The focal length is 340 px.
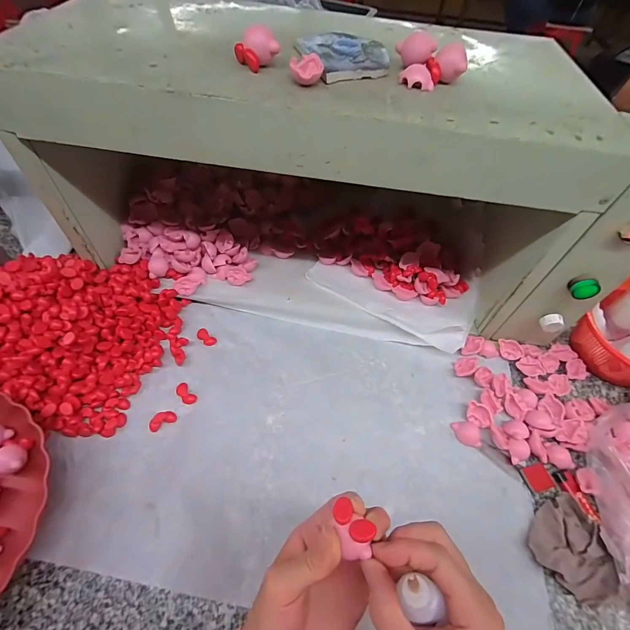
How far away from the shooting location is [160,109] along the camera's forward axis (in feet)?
0.94

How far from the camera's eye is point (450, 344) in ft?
1.56

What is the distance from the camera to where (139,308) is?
18.35 inches

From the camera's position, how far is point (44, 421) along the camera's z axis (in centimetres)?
39.4

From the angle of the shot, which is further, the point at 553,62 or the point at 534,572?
the point at 553,62

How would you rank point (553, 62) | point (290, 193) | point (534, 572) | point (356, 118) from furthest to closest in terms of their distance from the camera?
point (290, 193) → point (553, 62) → point (534, 572) → point (356, 118)

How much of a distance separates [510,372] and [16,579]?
61.3 cm

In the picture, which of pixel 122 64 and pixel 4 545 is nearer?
pixel 122 64

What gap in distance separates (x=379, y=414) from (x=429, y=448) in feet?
0.24

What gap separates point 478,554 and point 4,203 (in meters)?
0.88

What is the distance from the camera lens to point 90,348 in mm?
435

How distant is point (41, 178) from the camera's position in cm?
36.3

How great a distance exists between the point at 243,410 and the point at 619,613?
44.4 cm

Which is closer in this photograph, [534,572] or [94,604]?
[94,604]

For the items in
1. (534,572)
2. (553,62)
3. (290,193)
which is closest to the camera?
(534,572)

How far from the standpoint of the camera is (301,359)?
18.66 inches

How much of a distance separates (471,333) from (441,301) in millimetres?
65

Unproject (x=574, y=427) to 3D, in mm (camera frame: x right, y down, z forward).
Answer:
(327, 142, 425)

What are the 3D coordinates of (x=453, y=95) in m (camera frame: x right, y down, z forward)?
(0.127, -0.201, 0.309)

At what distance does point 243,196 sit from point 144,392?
1.104 ft

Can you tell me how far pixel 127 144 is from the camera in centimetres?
31.8

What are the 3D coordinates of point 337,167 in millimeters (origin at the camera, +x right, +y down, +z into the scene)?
(21, -137, 314)

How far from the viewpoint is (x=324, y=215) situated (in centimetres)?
60.4
